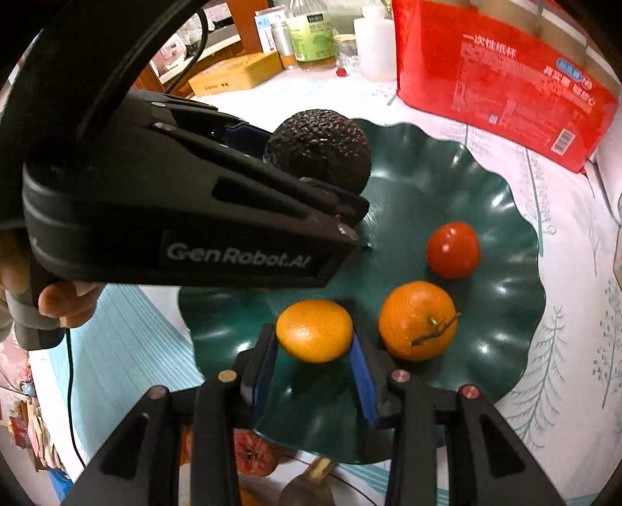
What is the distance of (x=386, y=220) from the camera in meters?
0.158

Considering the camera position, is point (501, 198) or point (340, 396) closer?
point (340, 396)

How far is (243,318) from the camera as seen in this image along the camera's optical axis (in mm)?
140

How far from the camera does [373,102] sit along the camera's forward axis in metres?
0.252

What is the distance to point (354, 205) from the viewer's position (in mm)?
118

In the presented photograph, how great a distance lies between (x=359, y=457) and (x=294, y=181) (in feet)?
0.388

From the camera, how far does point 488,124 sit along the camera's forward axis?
0.622 feet

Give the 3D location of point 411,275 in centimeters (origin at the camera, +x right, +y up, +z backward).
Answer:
(6.1, -1.3, -13.6)

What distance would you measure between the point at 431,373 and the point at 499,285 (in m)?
0.070

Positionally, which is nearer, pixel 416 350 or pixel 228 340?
pixel 416 350

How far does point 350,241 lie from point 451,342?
9.6 centimetres

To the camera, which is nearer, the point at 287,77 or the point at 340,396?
the point at 340,396

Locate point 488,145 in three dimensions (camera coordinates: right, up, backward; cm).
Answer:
(19.2, 12.1, -19.0)

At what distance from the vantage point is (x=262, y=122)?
267mm

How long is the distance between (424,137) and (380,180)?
57 mm

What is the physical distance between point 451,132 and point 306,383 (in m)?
0.270

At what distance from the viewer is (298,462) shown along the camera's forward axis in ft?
0.328

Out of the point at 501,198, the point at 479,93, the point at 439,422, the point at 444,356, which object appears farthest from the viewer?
the point at 479,93

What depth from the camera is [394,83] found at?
278 mm

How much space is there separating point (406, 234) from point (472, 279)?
0.176 ft

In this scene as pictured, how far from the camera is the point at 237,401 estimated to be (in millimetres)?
64

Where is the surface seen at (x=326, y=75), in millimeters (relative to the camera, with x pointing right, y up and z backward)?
(25, 296, -321)

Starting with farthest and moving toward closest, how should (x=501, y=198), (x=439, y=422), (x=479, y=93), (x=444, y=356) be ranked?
(x=479, y=93) → (x=501, y=198) → (x=444, y=356) → (x=439, y=422)
